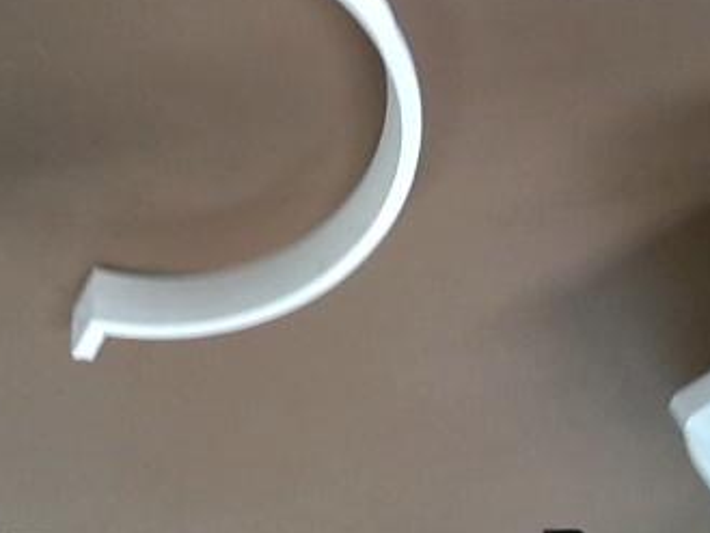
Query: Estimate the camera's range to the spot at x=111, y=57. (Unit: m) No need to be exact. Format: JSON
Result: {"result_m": 0.26}
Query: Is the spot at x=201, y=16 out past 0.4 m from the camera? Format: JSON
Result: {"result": false}
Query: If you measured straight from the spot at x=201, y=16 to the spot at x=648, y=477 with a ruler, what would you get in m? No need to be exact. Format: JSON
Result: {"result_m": 0.36}
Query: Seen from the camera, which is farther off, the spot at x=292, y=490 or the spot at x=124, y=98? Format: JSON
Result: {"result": "spot at x=292, y=490"}
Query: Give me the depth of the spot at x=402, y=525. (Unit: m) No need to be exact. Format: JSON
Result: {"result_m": 0.46}
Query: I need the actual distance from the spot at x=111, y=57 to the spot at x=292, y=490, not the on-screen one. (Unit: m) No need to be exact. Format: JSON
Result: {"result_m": 0.25}
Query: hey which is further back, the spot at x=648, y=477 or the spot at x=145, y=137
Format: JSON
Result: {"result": "spot at x=648, y=477"}
